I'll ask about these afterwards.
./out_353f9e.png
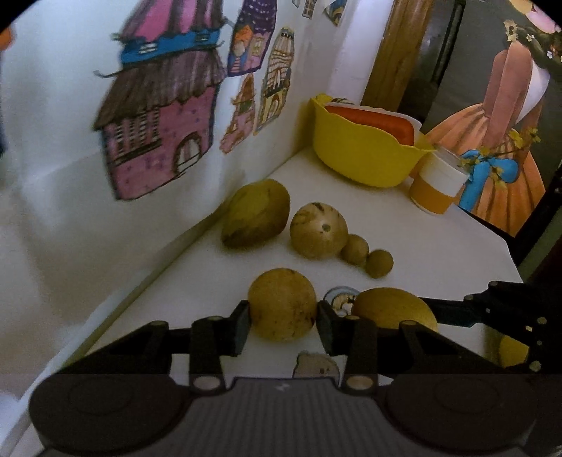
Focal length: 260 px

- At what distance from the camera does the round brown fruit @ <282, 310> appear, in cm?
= 14.0
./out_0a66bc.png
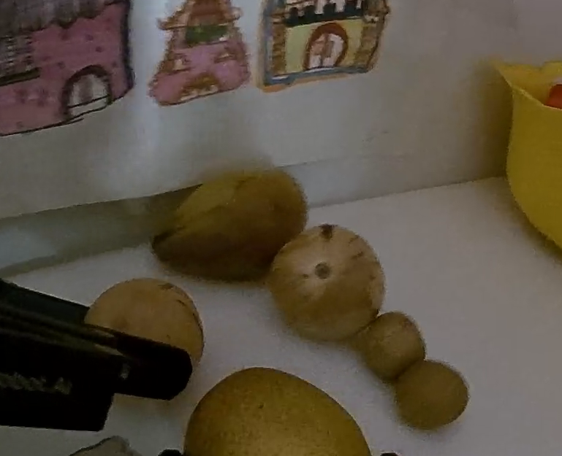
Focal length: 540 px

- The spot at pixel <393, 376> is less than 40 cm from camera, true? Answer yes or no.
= yes
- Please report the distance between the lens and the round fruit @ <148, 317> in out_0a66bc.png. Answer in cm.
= 18.2
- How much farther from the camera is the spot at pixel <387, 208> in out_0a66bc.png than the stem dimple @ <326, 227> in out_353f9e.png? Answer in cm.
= 13.0
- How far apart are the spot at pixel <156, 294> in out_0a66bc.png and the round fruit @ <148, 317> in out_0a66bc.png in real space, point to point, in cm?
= 1.1
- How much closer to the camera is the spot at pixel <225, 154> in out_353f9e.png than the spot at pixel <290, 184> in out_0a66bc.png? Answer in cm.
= 9.0
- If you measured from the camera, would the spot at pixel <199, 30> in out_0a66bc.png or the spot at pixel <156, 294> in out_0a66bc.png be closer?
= spot at pixel <156, 294> in out_0a66bc.png
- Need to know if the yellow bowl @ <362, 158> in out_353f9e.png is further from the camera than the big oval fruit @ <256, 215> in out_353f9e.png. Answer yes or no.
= yes
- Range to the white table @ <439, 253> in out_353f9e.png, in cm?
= 30.3
